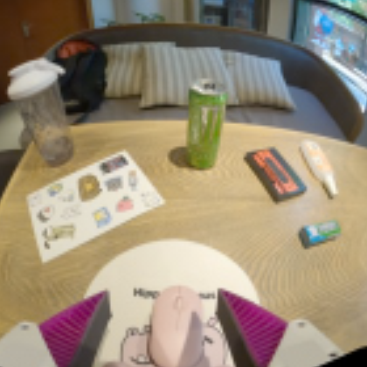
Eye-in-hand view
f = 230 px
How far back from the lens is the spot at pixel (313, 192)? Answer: 0.40 meters.
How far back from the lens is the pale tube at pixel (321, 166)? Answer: 0.42 meters.
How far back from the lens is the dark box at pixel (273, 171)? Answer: 0.40 meters.
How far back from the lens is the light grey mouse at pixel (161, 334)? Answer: 0.21 meters.
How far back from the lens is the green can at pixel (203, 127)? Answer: 0.35 meters.
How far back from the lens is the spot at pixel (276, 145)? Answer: 0.49 meters.
